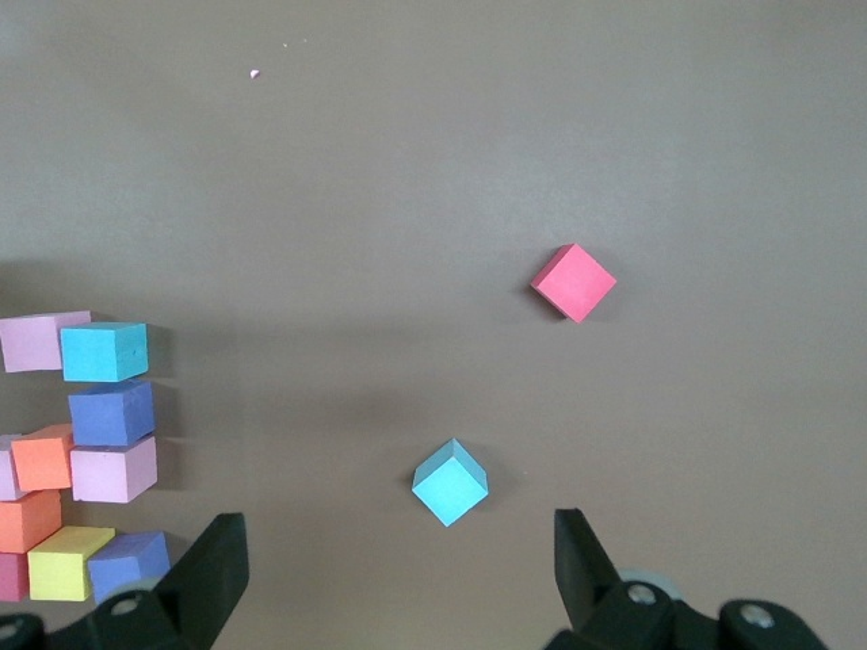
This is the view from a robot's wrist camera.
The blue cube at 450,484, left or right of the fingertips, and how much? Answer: right: 3.0 centimetres
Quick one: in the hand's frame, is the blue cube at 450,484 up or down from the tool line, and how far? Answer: down: 15.8 centimetres
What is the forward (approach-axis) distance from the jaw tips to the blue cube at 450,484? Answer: ~39.2 centimetres
